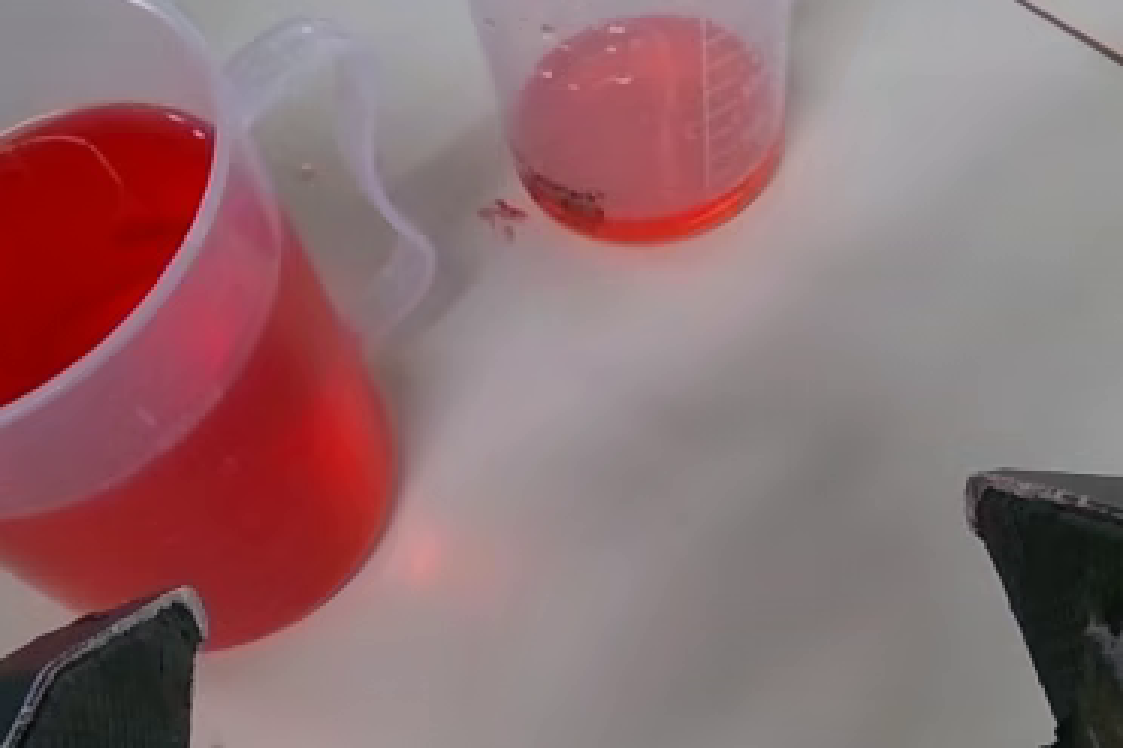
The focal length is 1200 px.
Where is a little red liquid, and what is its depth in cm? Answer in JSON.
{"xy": [638, 155], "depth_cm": 25.2}
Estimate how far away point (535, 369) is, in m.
0.265
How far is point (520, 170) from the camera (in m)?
0.276
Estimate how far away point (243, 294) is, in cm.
17.7
